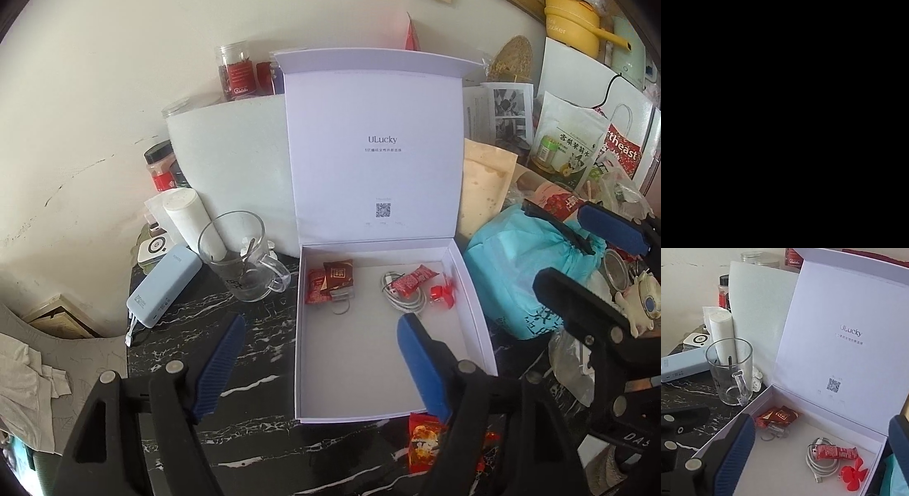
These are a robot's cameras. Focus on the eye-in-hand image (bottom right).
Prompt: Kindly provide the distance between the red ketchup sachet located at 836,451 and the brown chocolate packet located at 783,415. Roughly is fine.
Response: 11 centimeters

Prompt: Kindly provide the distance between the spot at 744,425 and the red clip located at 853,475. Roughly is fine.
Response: 27 centimeters

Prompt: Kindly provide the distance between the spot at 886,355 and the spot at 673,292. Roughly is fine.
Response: 68 centimeters

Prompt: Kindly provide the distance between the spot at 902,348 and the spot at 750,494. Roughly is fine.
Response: 31 centimeters

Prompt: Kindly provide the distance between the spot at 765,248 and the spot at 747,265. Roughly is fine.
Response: 17 centimeters

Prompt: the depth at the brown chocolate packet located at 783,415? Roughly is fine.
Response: 39 centimeters

